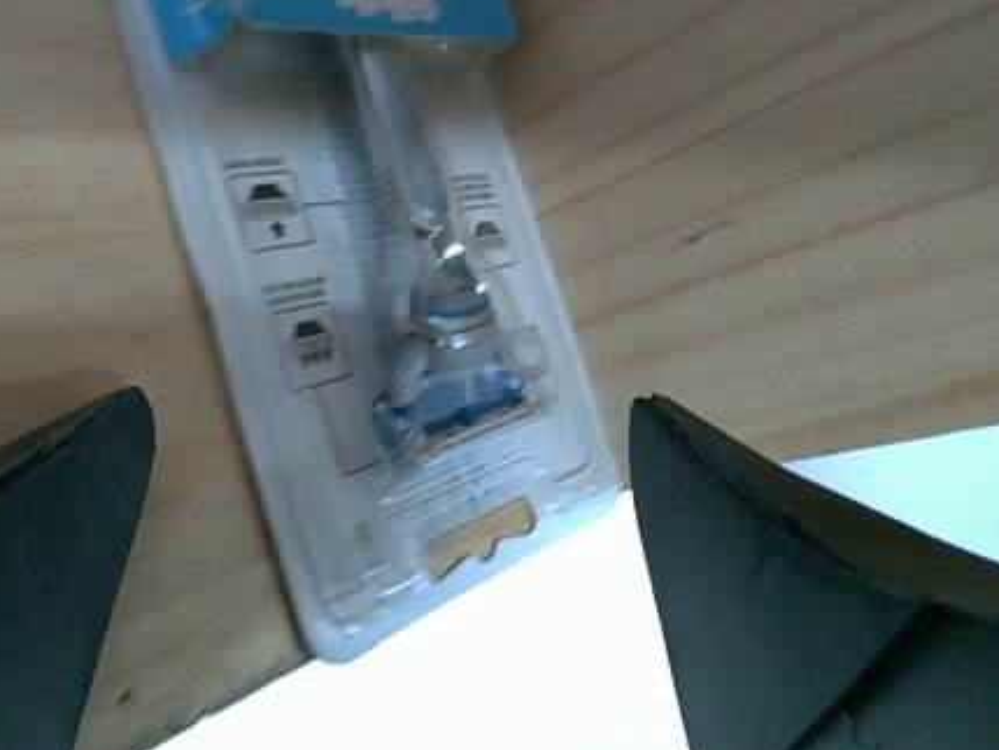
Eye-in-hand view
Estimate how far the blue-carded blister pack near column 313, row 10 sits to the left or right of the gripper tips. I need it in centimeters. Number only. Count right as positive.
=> -1.8
